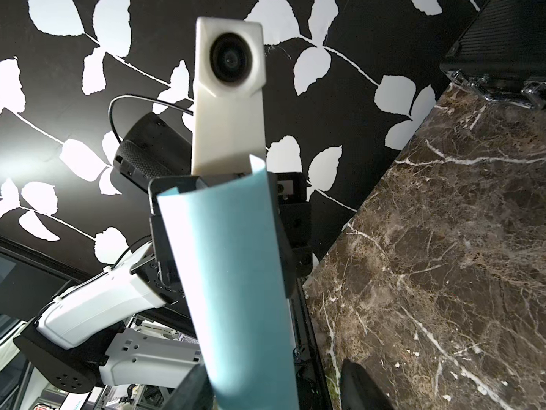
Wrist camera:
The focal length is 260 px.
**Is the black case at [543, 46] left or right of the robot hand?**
right

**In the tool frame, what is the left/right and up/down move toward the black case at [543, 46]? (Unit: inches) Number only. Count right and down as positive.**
(11.6, -5.0)

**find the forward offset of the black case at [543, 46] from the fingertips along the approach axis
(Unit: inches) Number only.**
10.8

